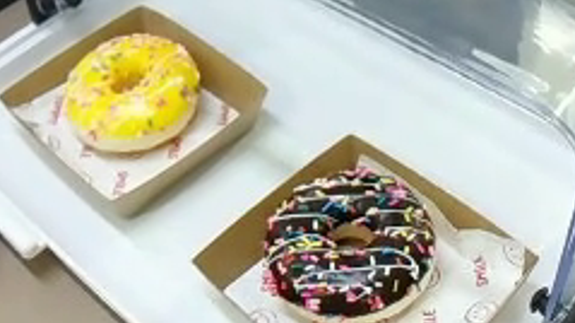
<question>Before I do anything, I need to know how wide the sprinkled chocolate donut @ (352, 237) is.</question>
<answer>approx. 3.6 in</answer>
<question>Of the square brown cardboard holder @ (224, 78) and the sprinkled chocolate donut @ (352, 237), which one is farther from the camera?</question>
<answer>the square brown cardboard holder</answer>
